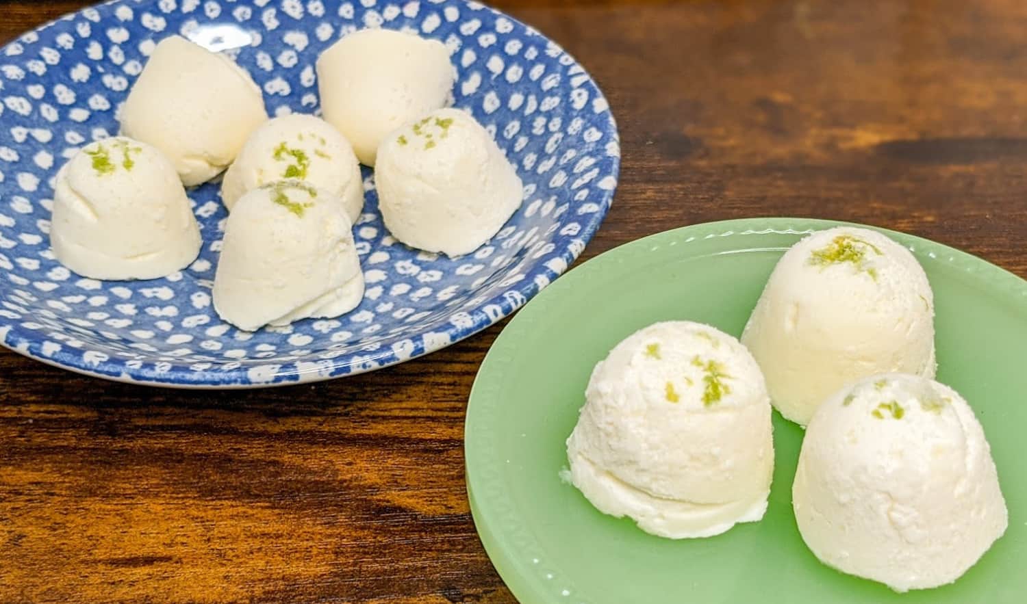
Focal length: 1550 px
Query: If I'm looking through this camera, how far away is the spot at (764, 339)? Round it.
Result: 0.35m
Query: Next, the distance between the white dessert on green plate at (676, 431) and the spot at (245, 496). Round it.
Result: 0.10m
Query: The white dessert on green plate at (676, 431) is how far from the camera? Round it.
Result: 0.31m
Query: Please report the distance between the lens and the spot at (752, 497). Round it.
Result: 0.32m
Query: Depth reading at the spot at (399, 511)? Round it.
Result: 0.35m
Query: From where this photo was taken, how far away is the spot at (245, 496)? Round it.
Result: 0.35m
